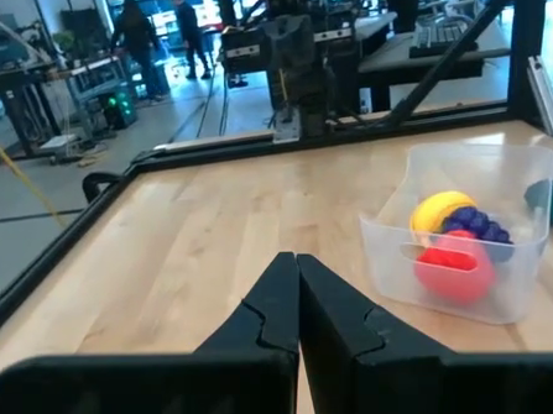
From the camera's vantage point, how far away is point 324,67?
682 mm

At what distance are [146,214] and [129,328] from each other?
0.262m

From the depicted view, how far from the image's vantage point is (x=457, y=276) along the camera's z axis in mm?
320

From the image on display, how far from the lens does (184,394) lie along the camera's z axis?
3.6cm

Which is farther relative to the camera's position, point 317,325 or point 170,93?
point 170,93

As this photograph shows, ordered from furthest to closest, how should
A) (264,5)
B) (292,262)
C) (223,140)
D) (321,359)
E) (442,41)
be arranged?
(442,41) → (223,140) → (264,5) → (292,262) → (321,359)

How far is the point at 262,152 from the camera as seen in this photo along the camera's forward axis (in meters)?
0.772

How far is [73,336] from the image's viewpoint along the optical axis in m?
0.389

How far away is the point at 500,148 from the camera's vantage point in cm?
44.1

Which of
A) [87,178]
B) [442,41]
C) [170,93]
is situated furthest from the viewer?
[170,93]

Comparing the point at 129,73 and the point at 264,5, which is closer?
the point at 264,5

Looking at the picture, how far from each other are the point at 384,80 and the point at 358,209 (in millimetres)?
656

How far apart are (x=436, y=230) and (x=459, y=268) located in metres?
0.095

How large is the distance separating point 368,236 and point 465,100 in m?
0.629

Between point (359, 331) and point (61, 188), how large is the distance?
3.867 m

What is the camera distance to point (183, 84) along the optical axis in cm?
542.3

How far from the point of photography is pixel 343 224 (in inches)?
19.69

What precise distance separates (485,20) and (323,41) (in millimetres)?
310

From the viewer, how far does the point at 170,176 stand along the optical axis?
2.492 feet

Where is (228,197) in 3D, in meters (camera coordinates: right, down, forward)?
(-0.077, -0.016, 0.629)

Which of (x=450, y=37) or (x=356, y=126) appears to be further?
(x=450, y=37)

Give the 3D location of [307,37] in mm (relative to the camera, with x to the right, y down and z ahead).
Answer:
(39, -219, 517)

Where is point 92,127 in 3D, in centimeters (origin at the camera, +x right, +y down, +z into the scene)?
(-221.8, -95.2, 471.6)
